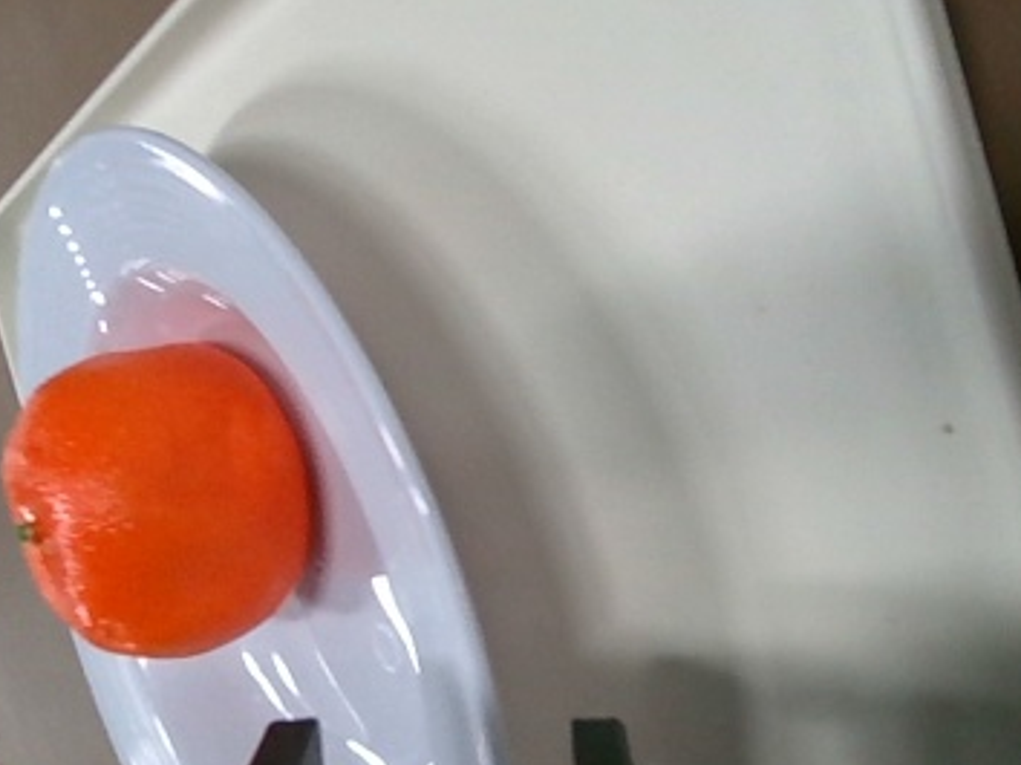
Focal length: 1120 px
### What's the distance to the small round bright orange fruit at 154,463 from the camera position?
22.5 centimetres

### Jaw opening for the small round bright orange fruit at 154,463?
6.1 centimetres

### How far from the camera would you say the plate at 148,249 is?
24.4 centimetres

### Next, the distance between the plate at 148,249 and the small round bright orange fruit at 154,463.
5.0 centimetres

